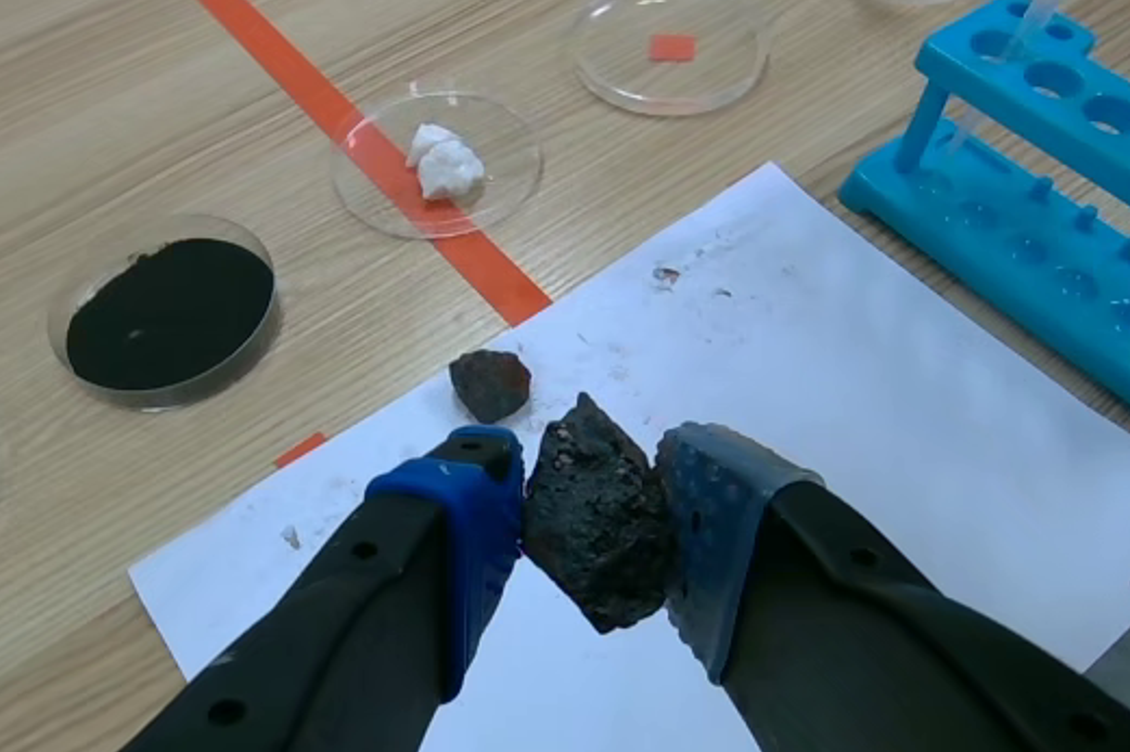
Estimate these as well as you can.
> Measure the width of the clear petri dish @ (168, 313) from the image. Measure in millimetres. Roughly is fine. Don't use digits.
ninety millimetres
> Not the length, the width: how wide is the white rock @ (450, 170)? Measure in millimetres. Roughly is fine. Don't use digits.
twenty-seven millimetres
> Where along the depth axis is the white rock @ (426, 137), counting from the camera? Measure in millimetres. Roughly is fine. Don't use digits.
three hundred sixty-five millimetres
